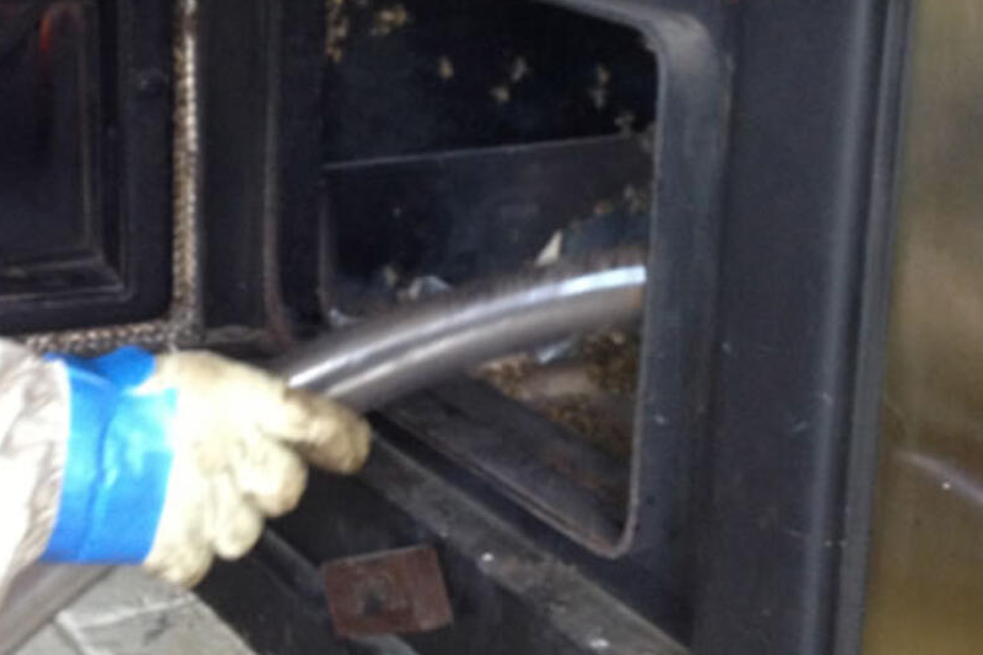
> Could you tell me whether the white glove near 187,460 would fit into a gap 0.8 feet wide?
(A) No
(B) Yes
(B) Yes
